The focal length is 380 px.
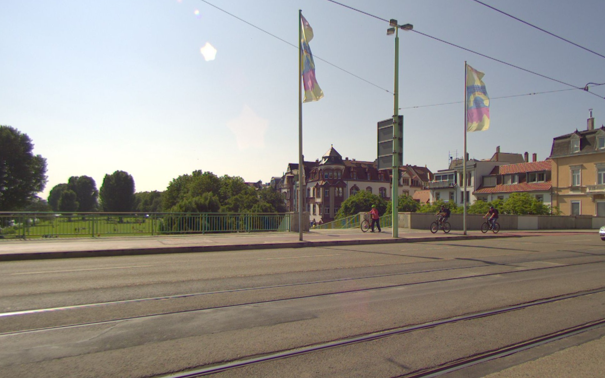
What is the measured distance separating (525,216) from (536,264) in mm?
24863

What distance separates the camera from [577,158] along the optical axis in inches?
1731

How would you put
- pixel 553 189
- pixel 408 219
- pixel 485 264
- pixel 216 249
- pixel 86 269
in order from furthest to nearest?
pixel 553 189
pixel 408 219
pixel 216 249
pixel 485 264
pixel 86 269

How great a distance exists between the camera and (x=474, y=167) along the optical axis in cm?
5857

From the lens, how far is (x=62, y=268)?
9.05 metres

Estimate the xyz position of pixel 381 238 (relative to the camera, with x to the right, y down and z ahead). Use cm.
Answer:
(385, 233, 1822)

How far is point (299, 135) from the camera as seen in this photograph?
16.9m

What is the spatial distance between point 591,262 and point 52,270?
1360cm

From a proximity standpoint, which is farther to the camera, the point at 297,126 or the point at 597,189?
the point at 597,189

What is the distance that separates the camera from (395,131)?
64.7 ft

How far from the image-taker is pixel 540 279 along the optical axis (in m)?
7.33

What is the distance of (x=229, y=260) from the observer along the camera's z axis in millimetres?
10545

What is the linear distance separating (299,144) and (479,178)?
50.5 meters

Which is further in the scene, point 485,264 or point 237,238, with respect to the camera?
point 237,238

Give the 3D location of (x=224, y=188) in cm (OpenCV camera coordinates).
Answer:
(-1654, -7, 8058)

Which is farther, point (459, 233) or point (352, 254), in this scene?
point (459, 233)

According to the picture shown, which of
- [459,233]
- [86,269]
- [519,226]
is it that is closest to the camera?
[86,269]

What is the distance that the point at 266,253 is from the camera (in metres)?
12.4

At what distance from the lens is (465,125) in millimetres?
22390

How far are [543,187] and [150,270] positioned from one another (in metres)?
51.8

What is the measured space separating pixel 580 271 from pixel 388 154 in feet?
41.7

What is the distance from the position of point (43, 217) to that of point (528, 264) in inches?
709

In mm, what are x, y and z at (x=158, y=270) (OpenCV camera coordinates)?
(-3295, 1804, 8710)
